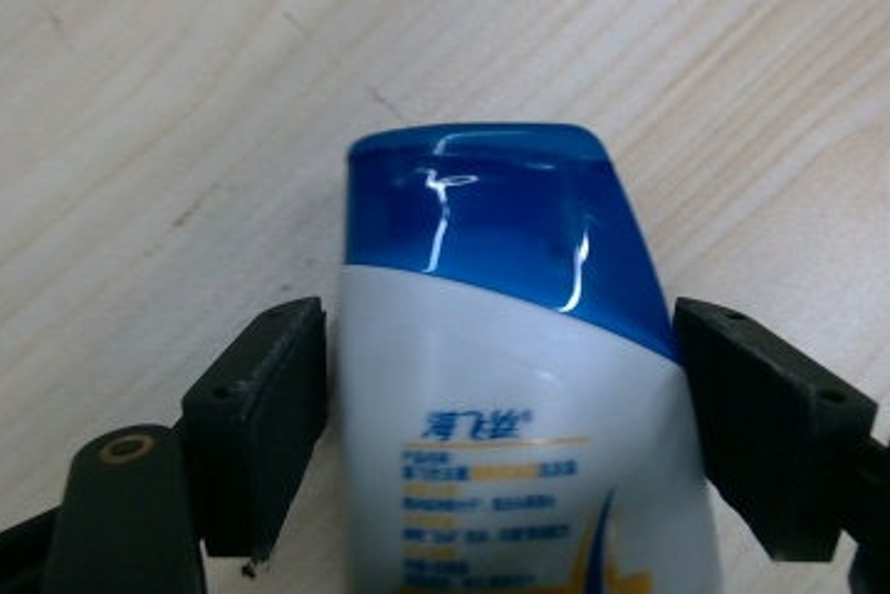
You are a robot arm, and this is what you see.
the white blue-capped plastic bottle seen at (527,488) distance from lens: 7.1cm
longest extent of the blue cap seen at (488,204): 4.6cm
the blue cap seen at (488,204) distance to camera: 7.5cm
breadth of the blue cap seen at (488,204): 2.6cm
